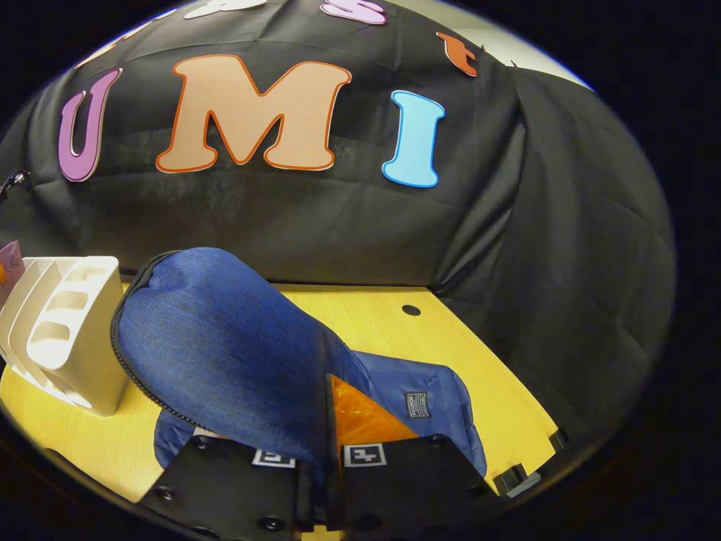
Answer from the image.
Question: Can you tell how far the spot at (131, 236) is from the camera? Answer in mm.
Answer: about 332 millimeters

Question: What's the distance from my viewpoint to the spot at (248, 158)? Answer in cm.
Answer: about 36.4 centimeters

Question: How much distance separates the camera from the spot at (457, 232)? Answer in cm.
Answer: about 66.9 centimeters

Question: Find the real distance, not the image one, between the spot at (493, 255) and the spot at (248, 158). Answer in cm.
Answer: about 82.6 centimeters

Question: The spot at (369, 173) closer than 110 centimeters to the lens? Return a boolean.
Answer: true

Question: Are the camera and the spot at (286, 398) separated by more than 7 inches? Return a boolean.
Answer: false

